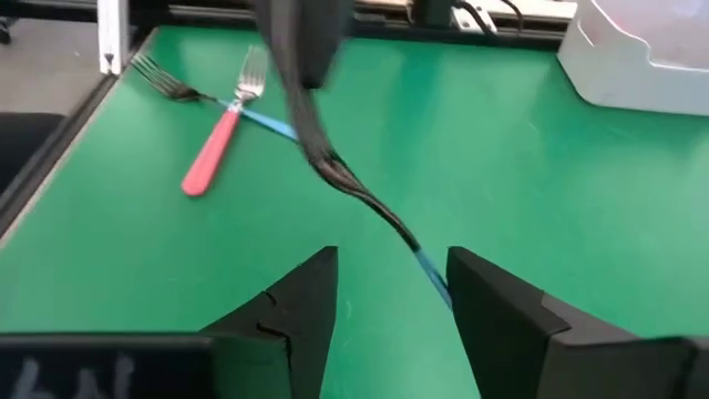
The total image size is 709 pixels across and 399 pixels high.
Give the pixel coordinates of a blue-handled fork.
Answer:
(381, 216)

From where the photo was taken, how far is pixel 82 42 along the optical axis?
17.37 inches

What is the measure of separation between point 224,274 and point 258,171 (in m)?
0.101

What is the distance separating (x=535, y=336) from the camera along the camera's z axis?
61mm

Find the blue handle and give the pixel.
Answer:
(430,269)

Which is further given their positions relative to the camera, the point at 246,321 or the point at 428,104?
the point at 428,104

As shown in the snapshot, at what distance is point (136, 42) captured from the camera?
1.463 ft

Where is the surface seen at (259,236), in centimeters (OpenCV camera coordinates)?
(-7.5, 2.7, 27.1)

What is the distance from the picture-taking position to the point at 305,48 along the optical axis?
9.8 cm

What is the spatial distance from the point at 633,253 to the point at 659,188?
0.099 m

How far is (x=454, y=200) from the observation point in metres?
0.309

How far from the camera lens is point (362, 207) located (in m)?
0.295

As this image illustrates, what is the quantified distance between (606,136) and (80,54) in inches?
23.97

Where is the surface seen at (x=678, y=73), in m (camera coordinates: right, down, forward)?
(0.333, -0.133, 0.372)

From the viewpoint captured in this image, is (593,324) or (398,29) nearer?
(593,324)

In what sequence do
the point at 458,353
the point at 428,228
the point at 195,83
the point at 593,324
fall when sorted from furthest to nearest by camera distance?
the point at 195,83 → the point at 428,228 → the point at 458,353 → the point at 593,324

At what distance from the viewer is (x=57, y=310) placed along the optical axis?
0.735 ft

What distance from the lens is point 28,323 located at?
218 millimetres

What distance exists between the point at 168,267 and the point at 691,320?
369 millimetres
